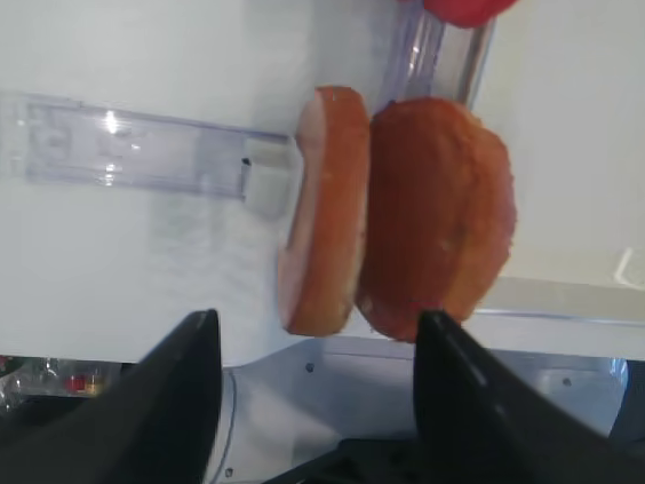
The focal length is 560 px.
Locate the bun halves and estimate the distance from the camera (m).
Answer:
[395, 223], 0.216 m

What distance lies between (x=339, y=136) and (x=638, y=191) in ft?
0.658

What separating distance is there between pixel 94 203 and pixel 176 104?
0.060m

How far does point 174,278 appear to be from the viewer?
0.279 metres

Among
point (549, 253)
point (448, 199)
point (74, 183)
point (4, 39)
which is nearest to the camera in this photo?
point (448, 199)

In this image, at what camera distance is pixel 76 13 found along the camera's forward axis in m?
0.227

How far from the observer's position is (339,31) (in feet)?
0.801

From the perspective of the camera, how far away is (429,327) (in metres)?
0.108

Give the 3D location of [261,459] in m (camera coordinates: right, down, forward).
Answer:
(-0.065, 0.229, 0.612)

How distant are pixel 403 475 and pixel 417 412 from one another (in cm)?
44.4

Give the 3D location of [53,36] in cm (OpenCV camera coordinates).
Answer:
(-11.3, -8.6, 23.0)

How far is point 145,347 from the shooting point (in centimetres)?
29.2

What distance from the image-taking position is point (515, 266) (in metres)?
0.305

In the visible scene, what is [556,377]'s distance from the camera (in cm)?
61.8

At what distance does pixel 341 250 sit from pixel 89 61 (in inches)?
5.74

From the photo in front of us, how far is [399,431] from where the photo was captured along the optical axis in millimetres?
616

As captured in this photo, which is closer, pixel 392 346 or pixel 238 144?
pixel 238 144

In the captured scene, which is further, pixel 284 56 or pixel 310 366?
pixel 310 366
